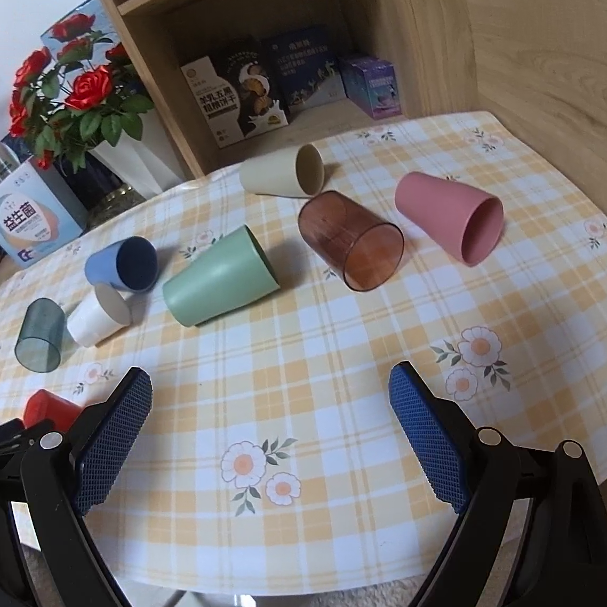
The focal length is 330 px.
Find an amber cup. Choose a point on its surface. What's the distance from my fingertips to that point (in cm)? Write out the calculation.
Where the fingertips would meet: pixel (269, 376), depth ≈ 12.9 cm
Amber cup: pixel (353, 228), depth ≈ 26.7 cm
Ahead = object depth − fingertip depth = 26.7 − 12.9 = 13.8 cm
Right of the fingertips ≈ 7.2 cm
Down from the fingertips ≈ -8.4 cm
Straight-line distance = √(ahead² + right² + down²) = √(13.8² + 7.2² + (-8.4)²) = 17.7 cm
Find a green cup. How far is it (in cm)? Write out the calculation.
Location: (232, 273)
Edge pixels: (202, 253), (232, 310)
Apparent span = √((232 − 202)² + (310 − 253)²) = 64 px
True span ≈ 6.3 cm
Depth = focal length × true span ÷ apparent span = 330 × 6.3 ÷ 64 = 32.5 cm
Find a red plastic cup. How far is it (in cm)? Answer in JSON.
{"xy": [42, 406], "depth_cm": 24.7}
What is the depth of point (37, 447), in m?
0.066
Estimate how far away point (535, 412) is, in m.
0.171
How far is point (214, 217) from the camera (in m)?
0.477
